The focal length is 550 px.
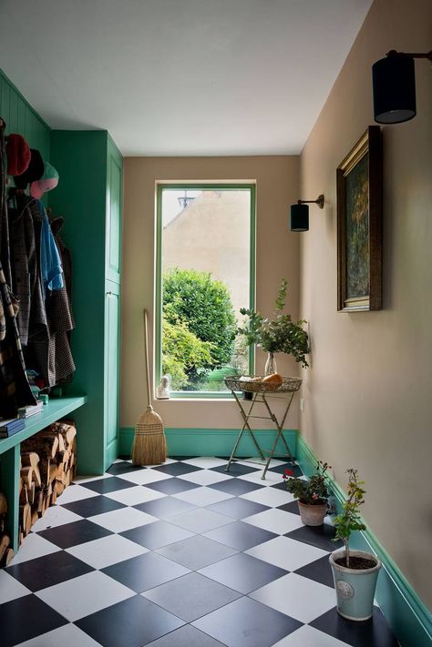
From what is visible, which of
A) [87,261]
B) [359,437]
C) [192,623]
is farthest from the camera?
[87,261]

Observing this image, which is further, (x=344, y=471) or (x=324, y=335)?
(x=324, y=335)

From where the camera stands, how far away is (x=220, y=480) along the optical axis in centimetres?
387

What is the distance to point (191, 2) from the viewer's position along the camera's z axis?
2.42 m

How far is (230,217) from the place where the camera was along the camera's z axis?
478cm

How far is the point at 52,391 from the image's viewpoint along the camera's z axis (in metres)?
3.90

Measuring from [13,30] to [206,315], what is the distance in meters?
2.64

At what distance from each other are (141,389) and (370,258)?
2.83 meters

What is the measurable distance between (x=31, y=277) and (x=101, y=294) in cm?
93

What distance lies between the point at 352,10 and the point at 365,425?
186 centimetres

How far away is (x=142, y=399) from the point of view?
4609mm

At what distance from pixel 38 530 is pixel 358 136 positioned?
2.58 metres

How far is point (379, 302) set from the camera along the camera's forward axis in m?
2.17

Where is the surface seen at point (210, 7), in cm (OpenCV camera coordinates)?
(-3, -142, 246)

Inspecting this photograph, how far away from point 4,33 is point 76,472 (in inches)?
111

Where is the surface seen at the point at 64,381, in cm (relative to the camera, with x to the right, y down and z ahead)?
(-108, 42, 391)

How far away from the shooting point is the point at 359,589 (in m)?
2.01

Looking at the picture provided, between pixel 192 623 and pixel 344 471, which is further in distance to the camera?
pixel 344 471

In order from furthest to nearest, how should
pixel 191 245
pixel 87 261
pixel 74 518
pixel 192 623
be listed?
pixel 191 245
pixel 87 261
pixel 74 518
pixel 192 623

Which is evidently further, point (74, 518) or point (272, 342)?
point (272, 342)

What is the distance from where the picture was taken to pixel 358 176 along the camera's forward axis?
2.51 metres

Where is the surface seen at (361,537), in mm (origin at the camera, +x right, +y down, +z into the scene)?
(643, 948, 2422)

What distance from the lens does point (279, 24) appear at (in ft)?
8.50
